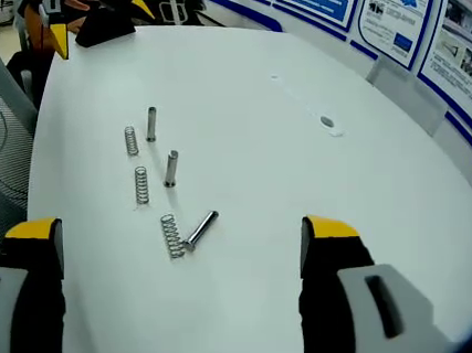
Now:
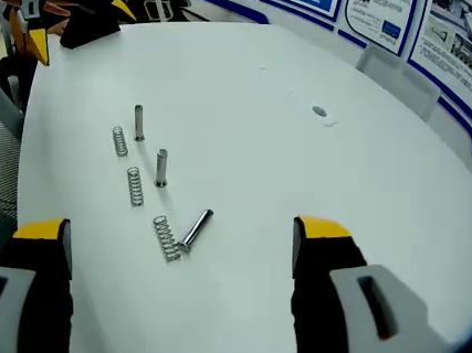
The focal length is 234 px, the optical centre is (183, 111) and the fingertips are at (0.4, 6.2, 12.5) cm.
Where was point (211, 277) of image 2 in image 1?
[214, 277]
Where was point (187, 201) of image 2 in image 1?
[193, 201]
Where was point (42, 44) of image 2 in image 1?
[62, 38]
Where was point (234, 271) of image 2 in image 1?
[236, 271]
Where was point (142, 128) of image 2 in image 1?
[154, 129]
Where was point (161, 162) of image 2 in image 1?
[172, 163]
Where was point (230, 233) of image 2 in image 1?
[235, 234]
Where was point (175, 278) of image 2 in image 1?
[178, 276]
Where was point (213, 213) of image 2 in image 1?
[219, 214]
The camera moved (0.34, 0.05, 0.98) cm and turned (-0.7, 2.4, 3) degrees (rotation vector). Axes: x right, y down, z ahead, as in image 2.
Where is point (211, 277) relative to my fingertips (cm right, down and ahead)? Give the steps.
In image 1: (214, 277)
Lens distortion: too large to triangulate
Estimated depth ~ 19.3 cm
Right of the camera ~ 2.9 cm
Down from the camera ~ 16.9 cm
From the fingertips = (right, down, depth) - fingertips = (2.9, 16.9, 19.3) - (0.4, 6.2, 12.5) = (2.5, 10.7, 6.8) cm
Would the fingertips close on that exact spot? no
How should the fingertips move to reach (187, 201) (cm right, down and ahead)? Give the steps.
In image 1: (193, 201)
Lens distortion: small
Without the rotation = (193, 201) rotated by (0.7, -2.4, -3) degrees = (188, 197)
Shift in y = 197 - 201 = -4 px, too small to triangulate
Estimated depth ~ 27.1 cm
Right of the camera ~ 0.5 cm
Down from the camera ~ 10.9 cm
From the fingertips = (right, down, depth) - fingertips = (0.5, 10.9, 27.1) - (0.4, 6.2, 12.5) = (0.1, 4.7, 14.6) cm
Would the fingertips close on that exact spot? no
